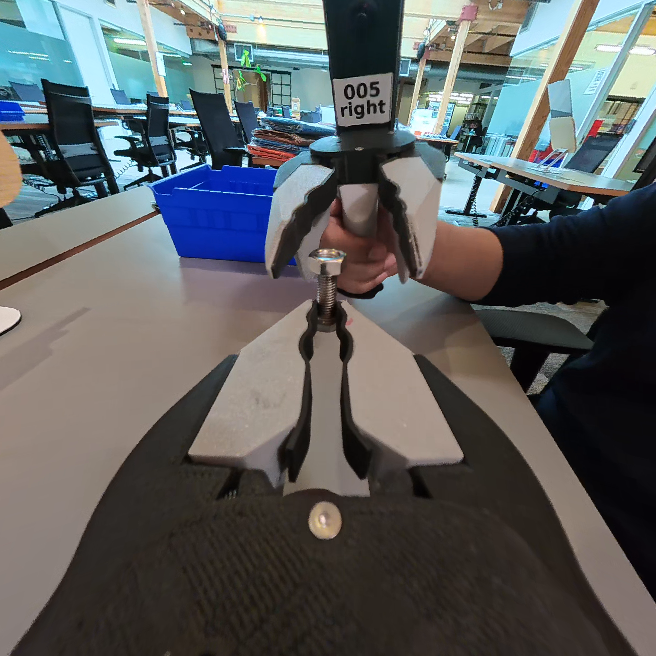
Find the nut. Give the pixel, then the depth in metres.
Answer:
[325, 260], 0.124 metres

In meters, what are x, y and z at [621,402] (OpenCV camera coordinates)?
(0.278, 0.071, 0.261)

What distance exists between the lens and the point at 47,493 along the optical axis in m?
0.165

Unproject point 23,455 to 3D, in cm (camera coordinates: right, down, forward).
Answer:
(-20.0, 8.3, 18.1)

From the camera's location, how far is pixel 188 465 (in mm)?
62

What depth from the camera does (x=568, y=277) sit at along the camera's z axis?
0.315 m

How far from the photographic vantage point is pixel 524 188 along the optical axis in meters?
2.071

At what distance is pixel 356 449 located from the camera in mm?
73

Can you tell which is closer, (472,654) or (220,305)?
(472,654)

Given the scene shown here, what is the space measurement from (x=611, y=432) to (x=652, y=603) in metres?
0.156

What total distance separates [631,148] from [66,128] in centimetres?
579.5

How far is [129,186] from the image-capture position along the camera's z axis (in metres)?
3.305

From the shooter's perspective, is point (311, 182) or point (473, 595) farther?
point (311, 182)

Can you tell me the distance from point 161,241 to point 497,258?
509 mm

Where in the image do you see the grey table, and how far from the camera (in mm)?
(106, 337), 275 mm

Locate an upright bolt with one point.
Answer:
(324, 292)

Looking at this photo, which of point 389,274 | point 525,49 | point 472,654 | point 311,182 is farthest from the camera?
point 525,49

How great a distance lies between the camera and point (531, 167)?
7.461 feet

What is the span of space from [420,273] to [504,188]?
469.6cm

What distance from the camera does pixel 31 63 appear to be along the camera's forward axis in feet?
14.293

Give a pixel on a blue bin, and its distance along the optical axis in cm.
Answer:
[212, 216], 38.4 cm
